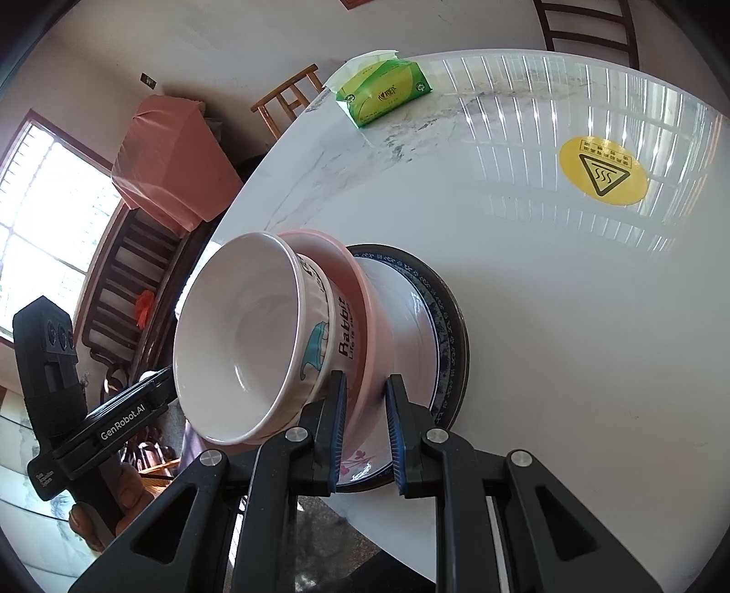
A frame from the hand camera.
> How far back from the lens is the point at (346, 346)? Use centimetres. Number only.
12.5
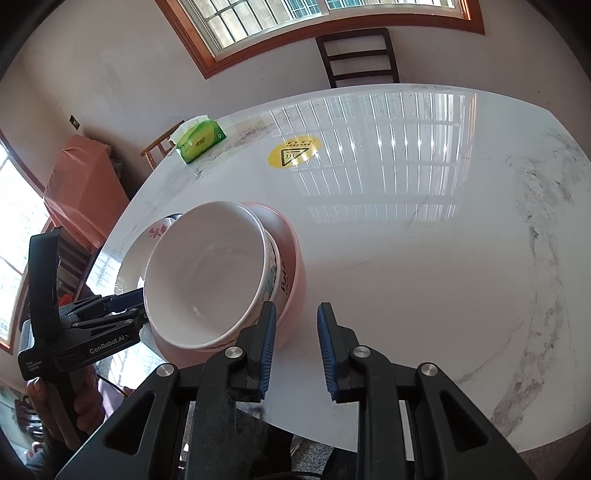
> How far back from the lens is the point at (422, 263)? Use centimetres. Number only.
19.5
